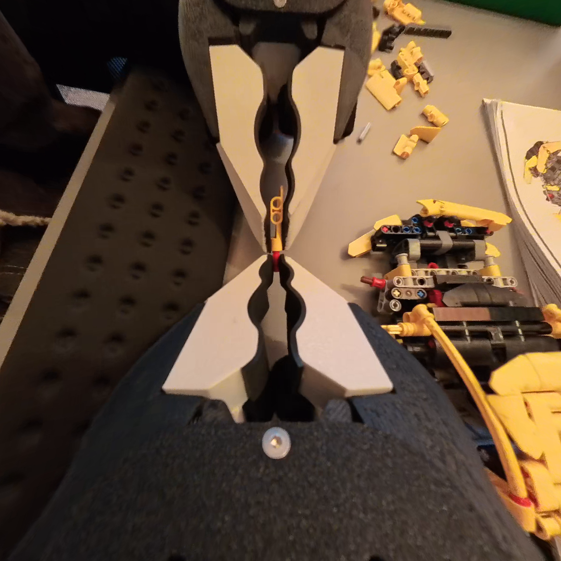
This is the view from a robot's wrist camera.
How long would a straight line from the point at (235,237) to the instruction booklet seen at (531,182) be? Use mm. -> Best guess: 276mm.
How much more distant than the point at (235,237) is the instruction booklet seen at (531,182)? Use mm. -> Just about 37mm.
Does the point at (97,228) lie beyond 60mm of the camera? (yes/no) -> yes
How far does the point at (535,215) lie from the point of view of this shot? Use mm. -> 203mm or so.
